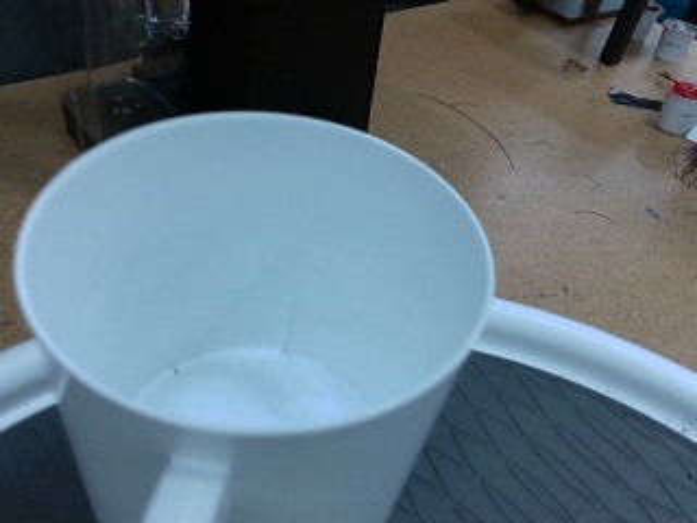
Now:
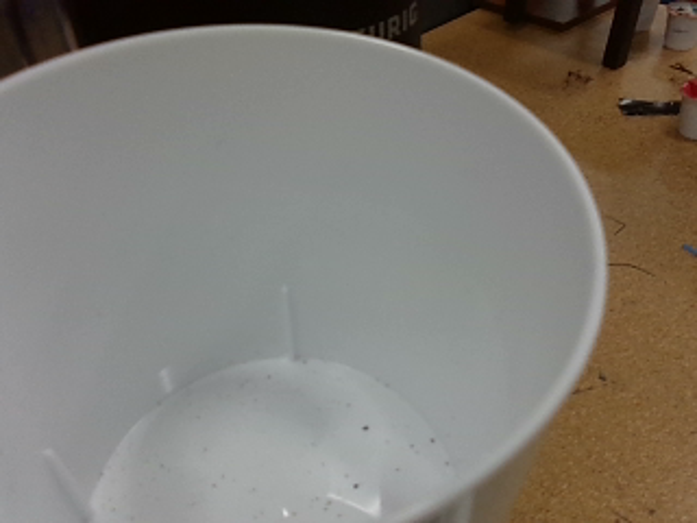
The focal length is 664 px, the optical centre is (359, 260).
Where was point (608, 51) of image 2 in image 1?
[606, 50]
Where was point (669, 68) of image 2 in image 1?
[656, 74]
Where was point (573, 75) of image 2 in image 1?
[572, 62]
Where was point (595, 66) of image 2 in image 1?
[593, 60]
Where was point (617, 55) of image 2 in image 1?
[612, 55]
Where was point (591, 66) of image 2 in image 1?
[589, 59]
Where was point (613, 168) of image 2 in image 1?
[596, 141]
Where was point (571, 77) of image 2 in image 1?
[570, 64]
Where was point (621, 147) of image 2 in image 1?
[606, 126]
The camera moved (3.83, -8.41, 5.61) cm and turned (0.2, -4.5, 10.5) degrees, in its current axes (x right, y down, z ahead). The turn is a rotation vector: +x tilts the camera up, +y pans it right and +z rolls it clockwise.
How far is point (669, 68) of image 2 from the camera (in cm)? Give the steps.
Match in image 1: (656, 74)
Lens distortion: small
Corrected for the turn = (656, 74) rotated by (-0.2, 4.5, -10.5) degrees = (679, 12)
Parallax in y = 12 - 68 = -56 px
Pixels from centre = 12 - 260 = -248 px
Depth = (focal length * move down - pixels from centre * move ahead) / parallax = (664 * (-8.41) - (-248) * 5.61) / (-56) = (-5584.24 - (-1391.28)) / (-56) = -4192.96 / (-56) = 74.9 cm
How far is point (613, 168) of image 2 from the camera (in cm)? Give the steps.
Match in image 1: (596, 141)
Lens distortion: small
Corrected for the turn = (596, 141) rotated by (-0.2, 4.5, -10.5) degrees = (629, 93)
Parallax in y = 93 - 168 = -75 px
Pixels from centre = 93 - 260 = -167 px
Depth = (focal length * move down - pixels from centre * move ahead) / parallax = (664 * (-8.41) - (-167) * 5.61) / (-75) = (-5584.24 - (-936.87)) / (-75) = -4647.37 / (-75) = 62.0 cm
